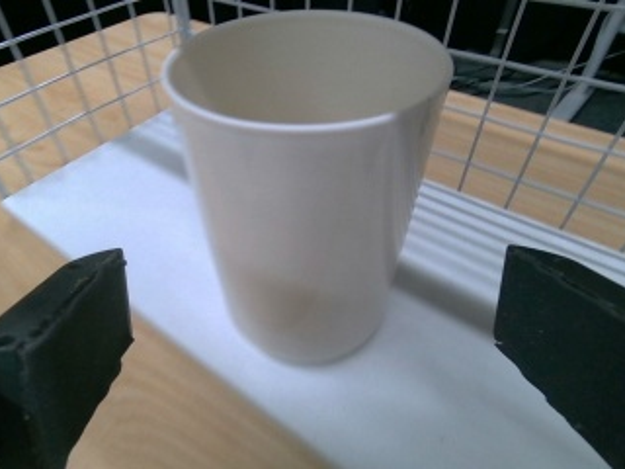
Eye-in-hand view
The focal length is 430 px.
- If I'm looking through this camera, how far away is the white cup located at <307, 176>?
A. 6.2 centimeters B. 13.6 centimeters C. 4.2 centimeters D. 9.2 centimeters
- D. 9.2 centimeters
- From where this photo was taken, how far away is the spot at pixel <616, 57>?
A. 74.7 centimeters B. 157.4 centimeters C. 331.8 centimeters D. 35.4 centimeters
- B. 157.4 centimeters
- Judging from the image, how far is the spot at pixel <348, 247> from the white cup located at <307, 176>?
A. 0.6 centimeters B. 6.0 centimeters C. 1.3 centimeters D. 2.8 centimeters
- D. 2.8 centimeters
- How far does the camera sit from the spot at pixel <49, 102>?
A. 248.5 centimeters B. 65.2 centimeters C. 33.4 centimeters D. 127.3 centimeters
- C. 33.4 centimeters
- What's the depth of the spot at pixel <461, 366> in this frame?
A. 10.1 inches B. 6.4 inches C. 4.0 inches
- B. 6.4 inches
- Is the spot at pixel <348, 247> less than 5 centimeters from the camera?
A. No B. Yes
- A. No
